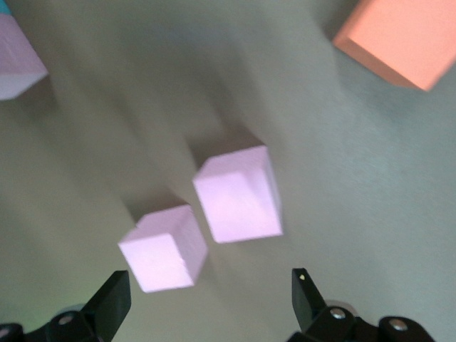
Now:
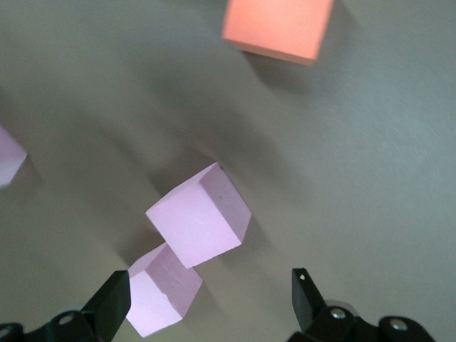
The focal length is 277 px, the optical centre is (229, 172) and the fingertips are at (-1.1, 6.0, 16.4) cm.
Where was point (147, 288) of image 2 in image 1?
[166, 250]
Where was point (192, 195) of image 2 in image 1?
[248, 177]
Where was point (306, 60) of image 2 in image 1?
[415, 88]
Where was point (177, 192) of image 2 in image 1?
[233, 169]
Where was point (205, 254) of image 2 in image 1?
[240, 234]
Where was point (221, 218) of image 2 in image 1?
[270, 206]
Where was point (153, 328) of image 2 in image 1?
[158, 286]
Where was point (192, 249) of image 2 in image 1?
[229, 226]
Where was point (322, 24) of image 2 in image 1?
[448, 62]
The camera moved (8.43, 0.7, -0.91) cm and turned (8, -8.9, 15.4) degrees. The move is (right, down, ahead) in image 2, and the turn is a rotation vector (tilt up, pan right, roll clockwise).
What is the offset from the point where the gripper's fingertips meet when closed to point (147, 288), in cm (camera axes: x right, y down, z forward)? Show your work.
Same point in image 1: (166, 250)
Lens distortion: small
With the camera's turn undone = (166, 250) rotated by (-8, 8.9, -15.4) degrees = (236, 301)
Shift in x = 236 - 147 = 89 px
Pixels from centre = 236 - 229 = 7 px
Depth = (focal length · move right - pixels from centre · move ahead) / shift = (277 · 8.43 - 7 · (-0.91)) / 89 = (2335.11 - (-6.37)) / 89 = 2341.48 / 89 = 26.3 cm
Right of the camera ≈ -7.9 cm
Down from the camera ≈ 11.2 cm
From the fingertips = (right, down, depth) - fingertips = (-7.9, 11.2, 26.3) - (-1.1, 6.0, 16.4) = (-6.8, 5.2, 9.9) cm
Between the fingers? no
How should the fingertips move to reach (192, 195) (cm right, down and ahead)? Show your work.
Same point in image 1: (248, 177)
Lens distortion: small
With the camera's turn undone = (248, 177) rotated by (-8, 8.9, -15.4) degrees = (298, 205)
Shift in x = 298 - 192 = 106 px
Pixels from centre = 298 - 229 = 69 px
Depth = (focal length · move right - pixels from centre · move ahead) / shift = (277 · 8.43 - 69 · (-0.91)) / 106 = (2335.11 - (-62.79)) / 106 = 2397.9 / 106 = 22.6 cm
Right of the camera = (x - centre x) · depth / focal length = (192 - 229) · 22.6 / 277 = -3.0 cm
Down from the camera = (y - centre y) · depth / focal length = (195 - 172) · 22.6 / 277 = 1.9 cm
From the fingertips = (right, down, depth) - fingertips = (-3.0, 1.9, 22.6) - (-1.1, 6.0, 16.4) = (-1.9, -4.1, 6.2) cm
Between the fingers? no
